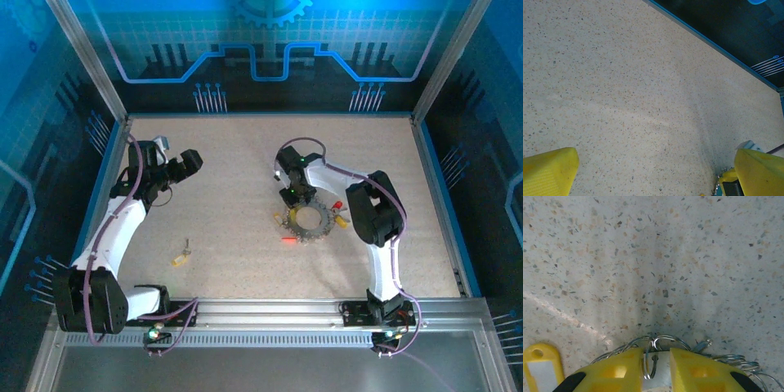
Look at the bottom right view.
> Where along the depth axis is the yellow tag at (540, 369), counting from the camera?
4.1 in.
> What's the camera depth reading for the point at (554, 223)?
3.2 in.
> Give the depth of the point at (768, 248) relative to the camera.
3.4 in.
> Is the point at (547, 218) nearer than 5 in to the camera or not? (yes/no)
Yes.
> What's the as-the-crow-flies distance from the yellow tag at (540, 369) to the point at (554, 223)?
3.6 in.
